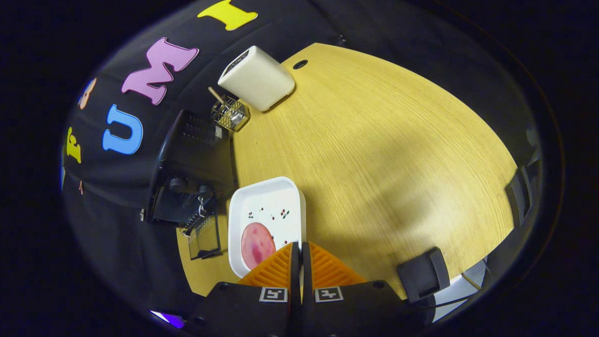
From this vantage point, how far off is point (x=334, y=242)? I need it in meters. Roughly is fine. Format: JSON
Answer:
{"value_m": 0.21}
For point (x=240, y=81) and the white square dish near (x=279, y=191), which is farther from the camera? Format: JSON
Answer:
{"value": "point (x=240, y=81)"}
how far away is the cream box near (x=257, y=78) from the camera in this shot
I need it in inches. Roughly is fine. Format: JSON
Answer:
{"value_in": 12}
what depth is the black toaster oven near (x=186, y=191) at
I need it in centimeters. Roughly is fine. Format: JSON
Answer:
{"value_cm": 29}
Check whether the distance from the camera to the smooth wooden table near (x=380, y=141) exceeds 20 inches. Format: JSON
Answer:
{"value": false}
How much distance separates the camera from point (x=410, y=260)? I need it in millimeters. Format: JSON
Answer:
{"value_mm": 136}
